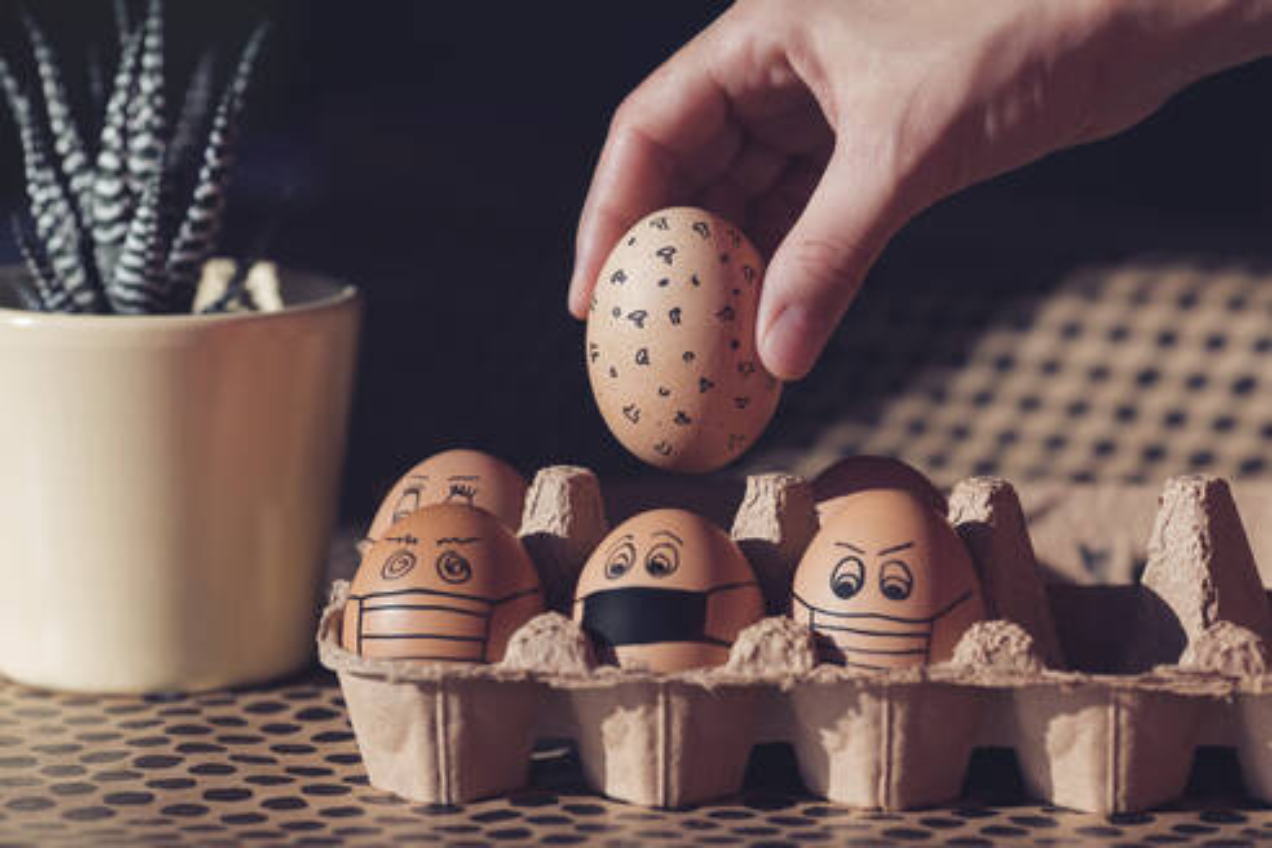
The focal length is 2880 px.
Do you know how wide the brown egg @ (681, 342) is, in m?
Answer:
0.038
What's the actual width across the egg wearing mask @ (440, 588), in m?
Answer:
0.042
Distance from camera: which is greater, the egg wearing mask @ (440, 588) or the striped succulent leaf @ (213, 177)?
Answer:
striped succulent leaf
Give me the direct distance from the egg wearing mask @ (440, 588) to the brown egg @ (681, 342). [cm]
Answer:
8.6
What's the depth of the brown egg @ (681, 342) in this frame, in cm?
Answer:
65.4
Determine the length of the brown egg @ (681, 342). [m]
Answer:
0.059
